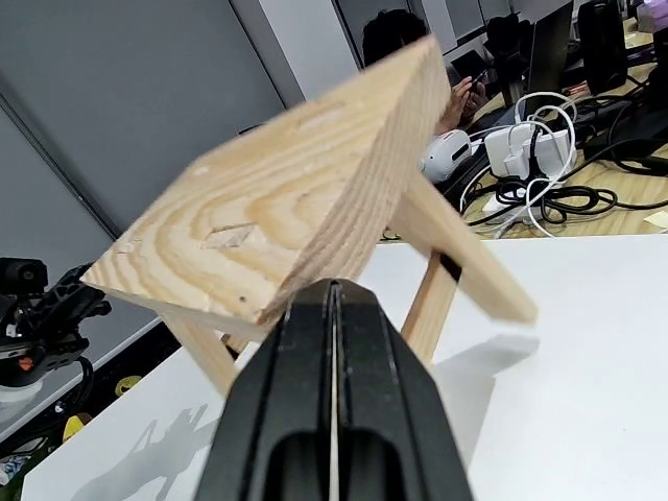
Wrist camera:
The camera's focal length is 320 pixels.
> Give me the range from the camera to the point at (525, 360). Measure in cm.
Approx. 28.0cm.
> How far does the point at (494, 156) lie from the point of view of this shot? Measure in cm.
Approx. 55.5cm.
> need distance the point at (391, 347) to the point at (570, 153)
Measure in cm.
Approx. 55.2cm.
